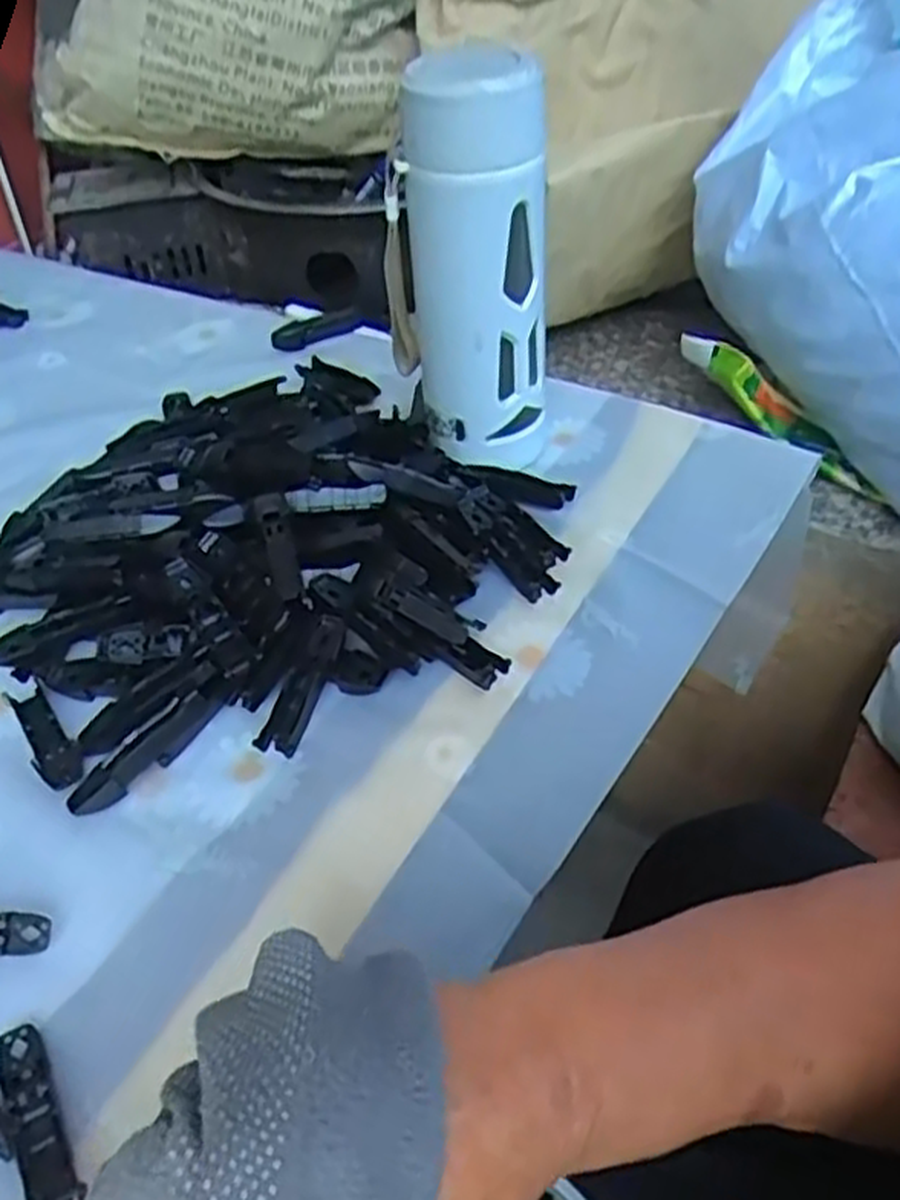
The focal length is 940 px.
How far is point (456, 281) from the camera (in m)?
0.47
